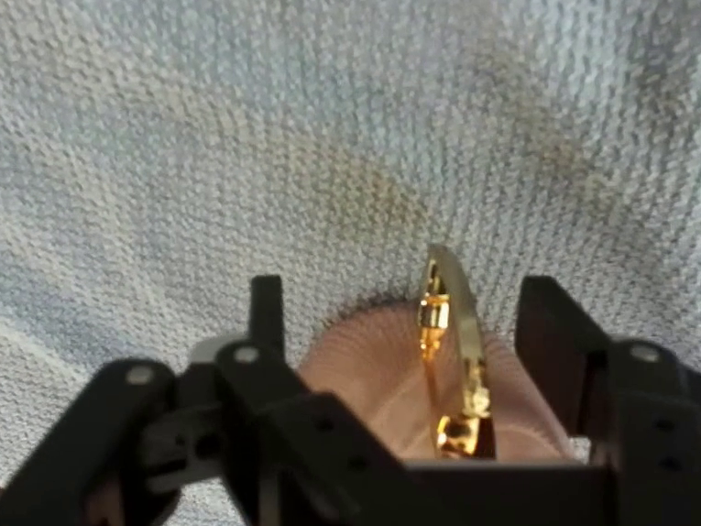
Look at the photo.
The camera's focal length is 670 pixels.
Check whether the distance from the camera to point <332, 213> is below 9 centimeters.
no

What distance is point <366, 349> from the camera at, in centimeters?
It's 21.4 centimeters away.

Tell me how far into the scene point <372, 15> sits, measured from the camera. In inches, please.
6.6 inches from the camera.

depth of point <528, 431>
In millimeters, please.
Close to 201 millimeters.

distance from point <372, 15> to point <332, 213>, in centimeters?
roughly 6.0 centimeters

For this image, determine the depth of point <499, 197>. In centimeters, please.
The camera is 19.9 centimeters from point <499, 197>.

